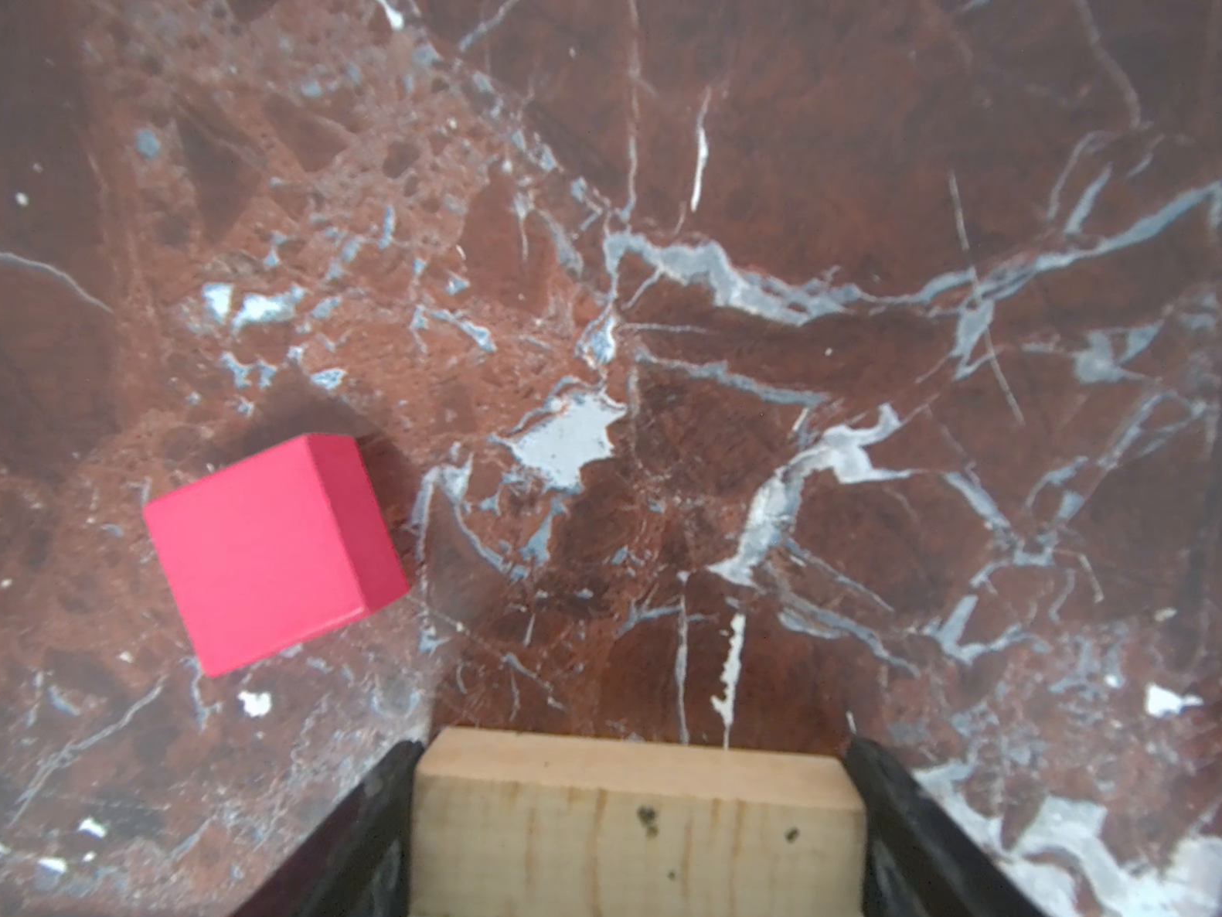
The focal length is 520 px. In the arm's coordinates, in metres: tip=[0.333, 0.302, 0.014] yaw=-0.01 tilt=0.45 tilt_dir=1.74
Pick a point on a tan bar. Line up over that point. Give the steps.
Tan bar: at (636, 828)
Going straight down, the gripper lands at: (622, 766)
Gap right in the picture ≈ 0.003 m
Gap up in the picture ≈ -0.005 m
Picture right, in the arm's axes = (cos(yaw), sin(yaw)) = (cos(-0.01), sin(-0.01)) = (1.000, -0.010)
Picture up, in the arm's axes = (-sin(yaw), cos(yaw)) = (0.010, 1.000)
Move = gap right × picture right + gap up × picture up = 0.003 × (1.000, -0.010) + (-0.005) × (0.010, 1.000) = (0.003, -0.005) m
New position = tip + move = (0.333, 0.302) + (0.003, -0.005) = (0.336, 0.297) m
Distance to move = √(0.003² + (-0.005)²) = 0.006 m
Lined up already (within 0.02 m)? 0.006 < 0.02, so yes
